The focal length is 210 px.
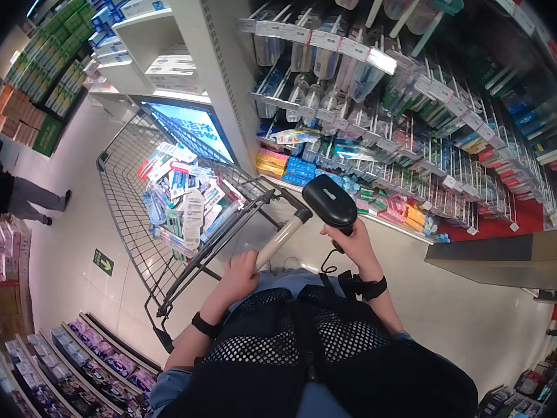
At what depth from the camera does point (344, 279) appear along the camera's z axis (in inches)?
15.51

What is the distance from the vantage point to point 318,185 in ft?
1.18

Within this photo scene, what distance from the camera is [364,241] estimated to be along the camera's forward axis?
0.35 meters

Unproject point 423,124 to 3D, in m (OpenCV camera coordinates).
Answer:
(0.589, -0.350, 0.677)

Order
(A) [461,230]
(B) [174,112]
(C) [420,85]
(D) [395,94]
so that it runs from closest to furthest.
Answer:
1. (C) [420,85]
2. (D) [395,94]
3. (B) [174,112]
4. (A) [461,230]

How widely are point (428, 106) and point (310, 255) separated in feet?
3.80

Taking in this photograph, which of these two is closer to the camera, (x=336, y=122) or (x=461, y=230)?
(x=336, y=122)

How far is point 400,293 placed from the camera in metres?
1.40

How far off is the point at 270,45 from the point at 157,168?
767mm

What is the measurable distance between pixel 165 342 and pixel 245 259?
1.075ft

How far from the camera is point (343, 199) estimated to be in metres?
0.34

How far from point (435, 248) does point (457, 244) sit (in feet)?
0.68

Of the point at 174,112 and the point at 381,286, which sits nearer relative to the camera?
the point at 381,286

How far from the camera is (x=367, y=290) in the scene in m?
0.36

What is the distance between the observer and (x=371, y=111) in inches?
26.38

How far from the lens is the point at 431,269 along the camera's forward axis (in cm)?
139.7

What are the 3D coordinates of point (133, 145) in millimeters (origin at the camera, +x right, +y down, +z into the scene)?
(-703, -313, 834)

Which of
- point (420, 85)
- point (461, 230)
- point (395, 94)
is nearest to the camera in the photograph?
point (420, 85)

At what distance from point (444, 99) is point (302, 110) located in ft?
1.41

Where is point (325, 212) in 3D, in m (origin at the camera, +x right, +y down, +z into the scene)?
(0.078, 0.005, 0.351)

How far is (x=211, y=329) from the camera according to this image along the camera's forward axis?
13.31 inches

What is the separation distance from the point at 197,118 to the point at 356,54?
741 mm

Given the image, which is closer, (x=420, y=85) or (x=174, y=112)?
(x=420, y=85)
